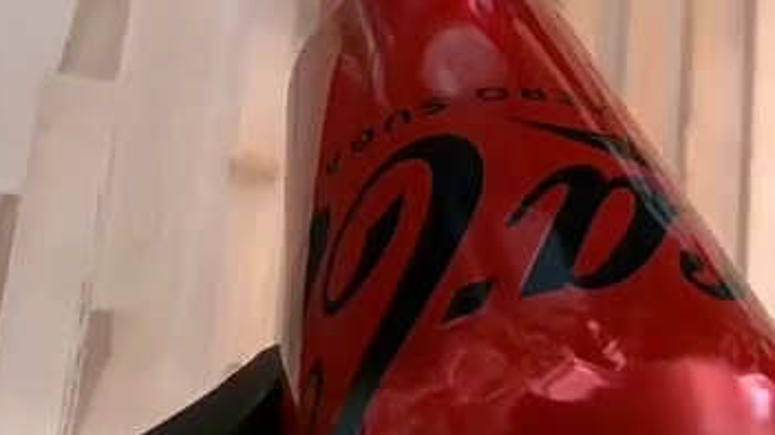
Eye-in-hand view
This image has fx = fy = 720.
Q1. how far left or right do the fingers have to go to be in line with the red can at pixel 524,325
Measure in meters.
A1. That's 0.006 m to the left.

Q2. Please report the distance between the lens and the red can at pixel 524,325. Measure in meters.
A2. I'd estimate 0.068 m.

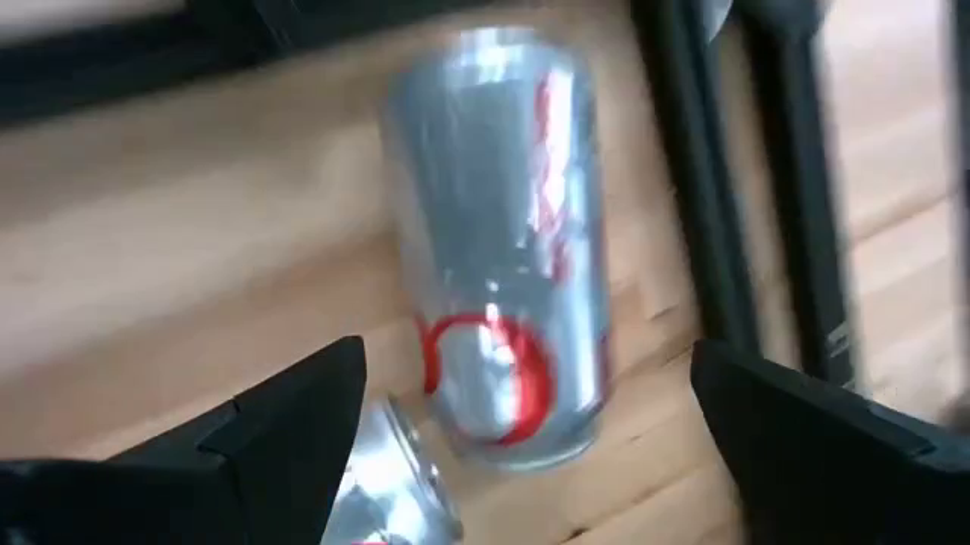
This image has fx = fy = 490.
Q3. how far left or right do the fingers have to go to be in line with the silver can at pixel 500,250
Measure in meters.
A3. That's 0.009 m to the left.

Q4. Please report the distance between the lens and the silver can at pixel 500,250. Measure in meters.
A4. I'd estimate 0.144 m.

